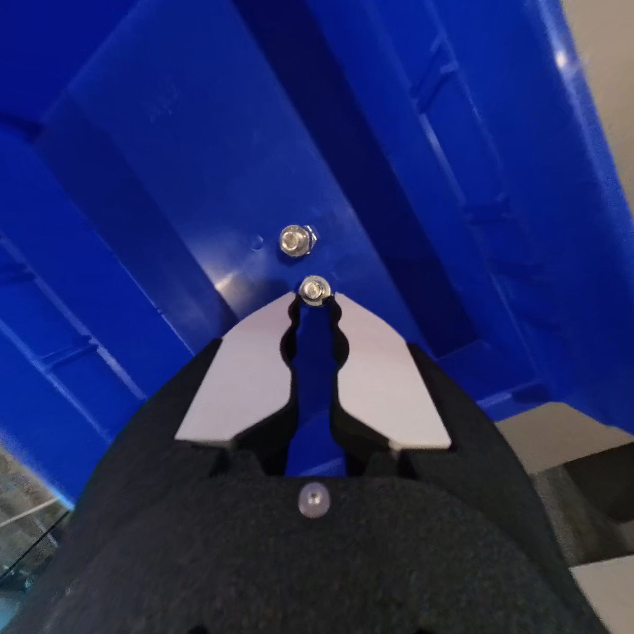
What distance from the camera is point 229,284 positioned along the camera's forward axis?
0.180 meters

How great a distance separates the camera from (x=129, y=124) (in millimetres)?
157

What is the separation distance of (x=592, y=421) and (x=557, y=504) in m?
1.501

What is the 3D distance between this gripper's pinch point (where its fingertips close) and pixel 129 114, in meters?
0.154

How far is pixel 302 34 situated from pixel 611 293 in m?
0.173

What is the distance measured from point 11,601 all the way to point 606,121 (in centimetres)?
205.4

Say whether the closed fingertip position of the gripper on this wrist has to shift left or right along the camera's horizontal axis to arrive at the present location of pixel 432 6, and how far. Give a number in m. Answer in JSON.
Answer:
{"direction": "right", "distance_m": 0.032}

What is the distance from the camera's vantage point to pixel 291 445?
0.190m

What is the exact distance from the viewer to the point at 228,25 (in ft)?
0.450

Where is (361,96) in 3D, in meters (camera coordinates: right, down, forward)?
(0.023, -0.111, 0.134)

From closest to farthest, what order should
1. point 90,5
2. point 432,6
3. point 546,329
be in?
1. point 432,6
2. point 546,329
3. point 90,5

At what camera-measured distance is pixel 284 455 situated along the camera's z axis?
0.593ft

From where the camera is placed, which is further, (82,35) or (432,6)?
(82,35)

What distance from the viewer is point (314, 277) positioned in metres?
0.134

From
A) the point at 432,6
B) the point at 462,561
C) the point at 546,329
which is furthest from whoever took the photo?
the point at 546,329

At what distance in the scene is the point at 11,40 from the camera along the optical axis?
12.5 cm

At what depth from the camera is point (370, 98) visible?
12.8cm

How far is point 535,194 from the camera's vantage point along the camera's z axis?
75mm

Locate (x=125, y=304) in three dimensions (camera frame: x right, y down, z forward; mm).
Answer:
(-125, -8, 174)

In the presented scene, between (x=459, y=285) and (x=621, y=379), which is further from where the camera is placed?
(x=459, y=285)

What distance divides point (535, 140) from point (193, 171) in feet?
0.544

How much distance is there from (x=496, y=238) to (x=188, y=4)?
191 millimetres

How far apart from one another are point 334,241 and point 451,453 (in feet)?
0.426

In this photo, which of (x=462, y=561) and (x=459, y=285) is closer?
(x=462, y=561)

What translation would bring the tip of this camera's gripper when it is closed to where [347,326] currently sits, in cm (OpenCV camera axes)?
(1.3, 1.4, -4.1)

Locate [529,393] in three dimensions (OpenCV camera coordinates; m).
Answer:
(0.104, 0.037, 0.131)

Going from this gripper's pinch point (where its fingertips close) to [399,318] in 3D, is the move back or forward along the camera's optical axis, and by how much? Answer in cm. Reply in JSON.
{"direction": "forward", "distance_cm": 2.9}
